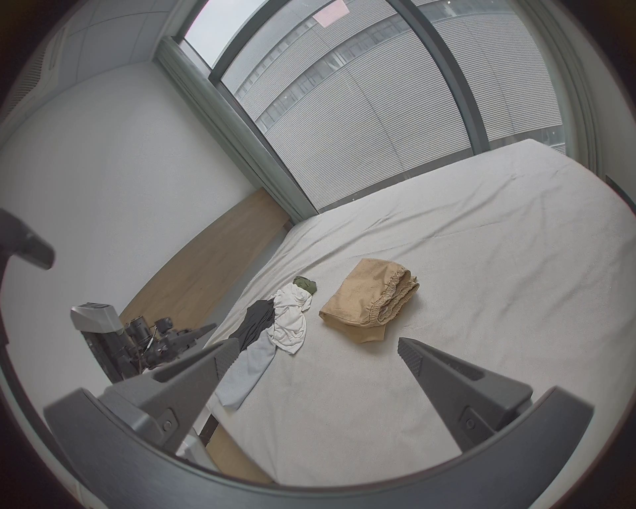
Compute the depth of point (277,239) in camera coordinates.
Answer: 150.9 cm.
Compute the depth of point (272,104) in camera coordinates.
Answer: 103.9 cm.
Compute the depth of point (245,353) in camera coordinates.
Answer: 57.3 cm.
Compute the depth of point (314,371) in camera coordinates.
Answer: 40.8 cm.
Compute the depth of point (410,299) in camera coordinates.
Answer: 39.9 cm.
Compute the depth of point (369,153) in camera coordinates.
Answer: 106.4 cm.
